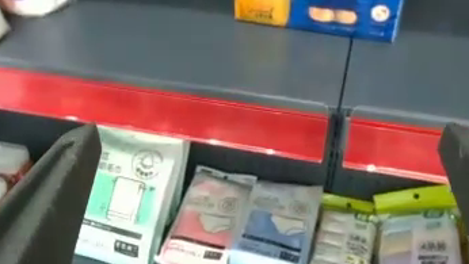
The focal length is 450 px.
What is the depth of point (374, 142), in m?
0.339
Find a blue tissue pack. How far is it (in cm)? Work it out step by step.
Location: (269, 253)
Edge pixels: (246, 227), (311, 241)
Apparent size = √((311 − 246)² + (241 − 227)²) = 66 px
True size ≈ 10.3 cm
Depth = focal length × true size ÷ apparent size = 450 × 10.3 ÷ 66 = 70.2 cm
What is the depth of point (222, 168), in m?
0.826
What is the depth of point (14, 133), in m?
0.966
